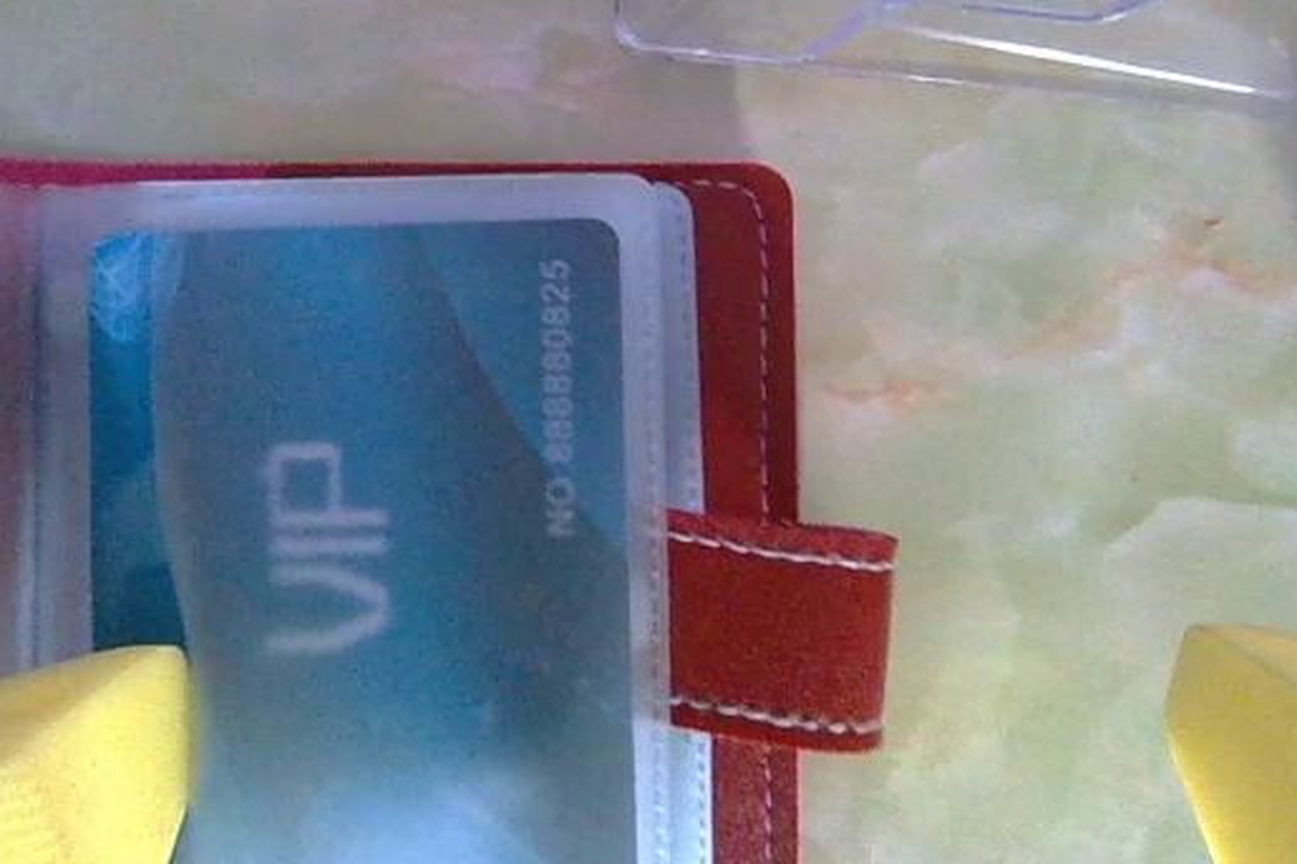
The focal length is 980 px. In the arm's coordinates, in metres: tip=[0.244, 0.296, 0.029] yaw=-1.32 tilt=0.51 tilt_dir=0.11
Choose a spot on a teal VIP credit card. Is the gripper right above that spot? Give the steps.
Teal VIP credit card: at (373, 530)
Going straight down, the gripper lands at: (681, 671)
Gap right in the picture ≈ -0.029 m
Gap up in the picture ≈ 0.016 m
Picture right, in the arm's axes = (cos(yaw), sin(yaw)) = (cos(-1.32), sin(-1.32)) = (0.248, -0.969)
Picture up, in the arm's axes = (-sin(yaw), cos(yaw)) = (0.969, 0.248)
Move = gap right × picture right + gap up × picture up = -0.029 × (0.248, -0.969) + 0.016 × (0.969, 0.248) = (0.008, 0.032) m
Target = tip + move = (0.244, 0.296) + (0.008, 0.032) = (0.252, 0.328) m
Length of the move = √(0.008² + 0.032²) = 0.033 m
Lined up (within 0.02 m)? 0.033 ≥ 0.02, so no
